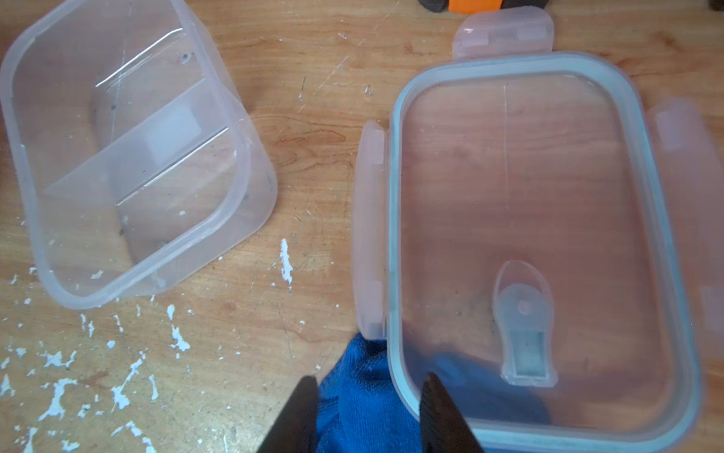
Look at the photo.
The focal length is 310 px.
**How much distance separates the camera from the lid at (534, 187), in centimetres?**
Roughly 18.6 cm from the viewpoint.

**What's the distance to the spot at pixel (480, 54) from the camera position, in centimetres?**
Maybe 20.7 cm.

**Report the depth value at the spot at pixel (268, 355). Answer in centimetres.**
Approximately 20.4 cm.

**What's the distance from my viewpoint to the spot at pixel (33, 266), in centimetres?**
I'd say 25.7 cm.

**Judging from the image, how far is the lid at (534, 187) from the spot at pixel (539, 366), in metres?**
Best guess: 0.096 m.

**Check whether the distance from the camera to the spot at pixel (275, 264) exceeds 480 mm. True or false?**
false

